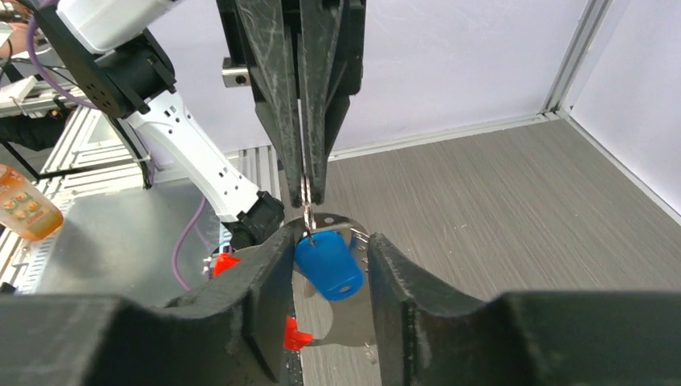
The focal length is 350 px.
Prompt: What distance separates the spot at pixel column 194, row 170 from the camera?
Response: 47.2cm

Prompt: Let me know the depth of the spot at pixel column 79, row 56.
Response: 36.1cm

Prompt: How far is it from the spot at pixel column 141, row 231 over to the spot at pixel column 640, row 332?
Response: 79.1cm

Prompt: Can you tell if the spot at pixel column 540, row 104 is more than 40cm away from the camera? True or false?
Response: True

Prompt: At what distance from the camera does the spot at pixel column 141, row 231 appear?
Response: 69.9cm

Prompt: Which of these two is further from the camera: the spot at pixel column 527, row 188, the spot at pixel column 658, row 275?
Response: The spot at pixel column 527, row 188

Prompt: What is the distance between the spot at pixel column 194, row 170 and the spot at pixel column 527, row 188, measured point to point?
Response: 62.4cm

